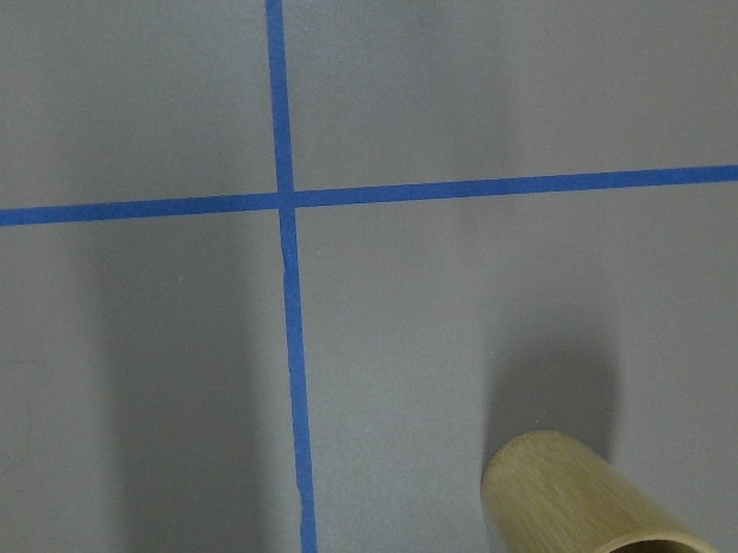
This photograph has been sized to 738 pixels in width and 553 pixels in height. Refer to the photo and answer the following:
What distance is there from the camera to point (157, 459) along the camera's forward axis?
1.130ft

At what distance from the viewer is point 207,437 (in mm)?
344

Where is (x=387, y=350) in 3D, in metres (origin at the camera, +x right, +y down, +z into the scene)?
(0.012, 0.046, 0.344)

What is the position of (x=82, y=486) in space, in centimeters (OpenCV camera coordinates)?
(-17.9, 13.2, 34.4)

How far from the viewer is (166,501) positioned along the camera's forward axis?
0.346m

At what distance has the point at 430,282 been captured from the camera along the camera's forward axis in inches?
13.48

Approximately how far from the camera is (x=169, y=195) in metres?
0.337

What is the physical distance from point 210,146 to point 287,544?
0.830 ft

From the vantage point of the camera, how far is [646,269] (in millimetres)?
345

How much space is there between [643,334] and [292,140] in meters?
0.251

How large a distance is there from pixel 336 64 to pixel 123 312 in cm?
20.0

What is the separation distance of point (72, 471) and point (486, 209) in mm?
305

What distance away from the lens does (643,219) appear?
1.125ft

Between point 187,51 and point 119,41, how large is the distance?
41mm

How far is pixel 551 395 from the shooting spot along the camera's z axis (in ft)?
1.139

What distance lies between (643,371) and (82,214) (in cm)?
36.2

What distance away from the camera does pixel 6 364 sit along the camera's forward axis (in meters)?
0.340

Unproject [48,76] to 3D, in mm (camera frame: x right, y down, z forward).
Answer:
(-194, -121, 332)
